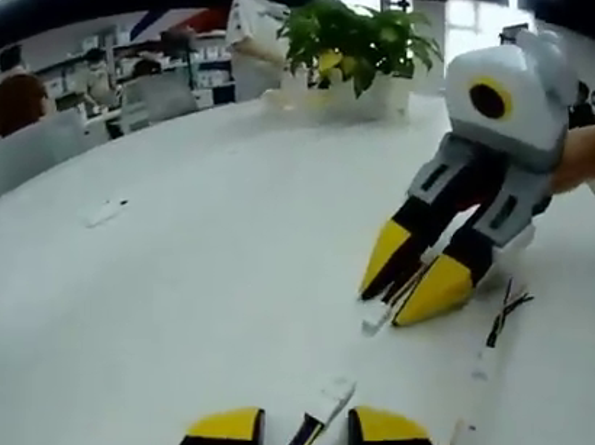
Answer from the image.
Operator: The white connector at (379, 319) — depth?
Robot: 0.165 m
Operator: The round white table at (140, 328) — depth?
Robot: 0.168 m
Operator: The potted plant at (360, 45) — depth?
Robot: 0.581 m
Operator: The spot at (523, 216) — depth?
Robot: 0.143 m
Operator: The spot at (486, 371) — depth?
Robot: 0.127 m
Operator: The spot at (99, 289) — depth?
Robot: 0.203 m
